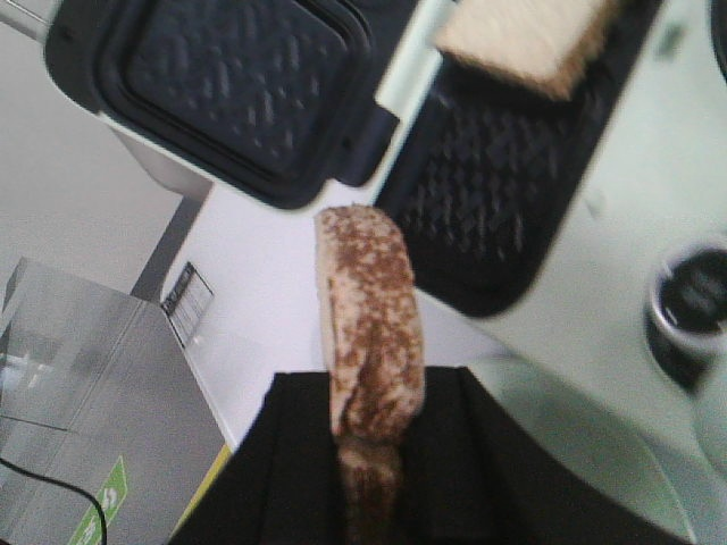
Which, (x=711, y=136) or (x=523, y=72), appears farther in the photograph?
(x=523, y=72)

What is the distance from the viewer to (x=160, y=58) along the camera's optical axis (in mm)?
299

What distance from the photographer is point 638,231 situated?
0.208 meters

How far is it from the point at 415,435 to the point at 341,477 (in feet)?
0.043

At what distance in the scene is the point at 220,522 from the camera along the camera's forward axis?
0.238ft

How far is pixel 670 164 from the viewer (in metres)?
0.209

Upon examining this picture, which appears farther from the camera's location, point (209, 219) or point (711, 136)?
point (209, 219)

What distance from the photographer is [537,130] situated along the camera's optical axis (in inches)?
10.69

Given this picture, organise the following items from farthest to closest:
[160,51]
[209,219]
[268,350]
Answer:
[209,219], [268,350], [160,51]

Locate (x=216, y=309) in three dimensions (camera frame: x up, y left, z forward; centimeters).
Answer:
(-5.6, 16.1, 62.3)

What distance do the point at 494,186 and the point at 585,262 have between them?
0.073 m

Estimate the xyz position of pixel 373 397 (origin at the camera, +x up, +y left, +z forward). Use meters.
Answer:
(-0.022, -0.002, 0.087)

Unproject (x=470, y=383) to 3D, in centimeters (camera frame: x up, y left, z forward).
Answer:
(-2.3, -2.0, 10.2)

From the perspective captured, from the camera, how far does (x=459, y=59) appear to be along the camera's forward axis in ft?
1.062

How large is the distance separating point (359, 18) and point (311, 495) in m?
0.313

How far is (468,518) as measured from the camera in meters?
0.076

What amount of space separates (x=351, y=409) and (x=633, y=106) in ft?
0.658

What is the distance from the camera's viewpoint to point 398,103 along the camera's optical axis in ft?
1.144

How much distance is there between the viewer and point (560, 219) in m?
0.235

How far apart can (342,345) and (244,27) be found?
0.275 metres

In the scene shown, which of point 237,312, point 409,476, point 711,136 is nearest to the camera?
point 409,476

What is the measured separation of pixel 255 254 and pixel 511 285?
0.401 meters
